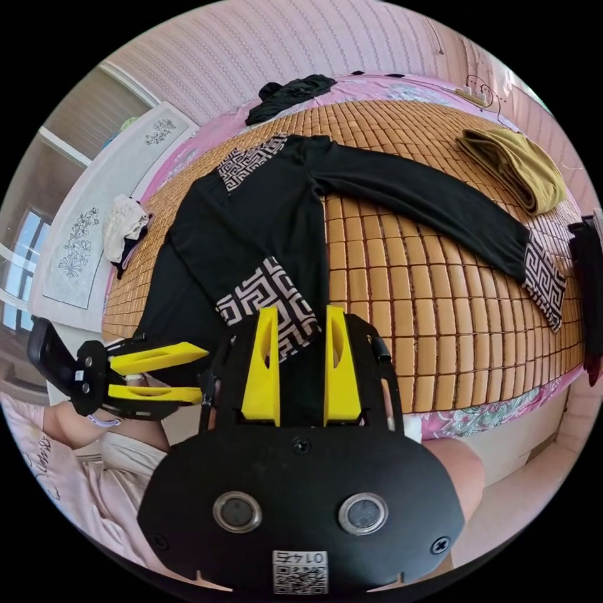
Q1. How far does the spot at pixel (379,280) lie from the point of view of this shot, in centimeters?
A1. 17.1

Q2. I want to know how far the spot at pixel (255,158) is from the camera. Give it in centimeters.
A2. 30.3

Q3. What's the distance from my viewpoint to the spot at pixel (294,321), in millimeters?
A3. 187

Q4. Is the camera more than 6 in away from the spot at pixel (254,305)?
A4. yes

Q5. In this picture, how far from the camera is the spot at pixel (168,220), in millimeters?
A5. 401

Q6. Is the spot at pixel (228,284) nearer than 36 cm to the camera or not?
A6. yes

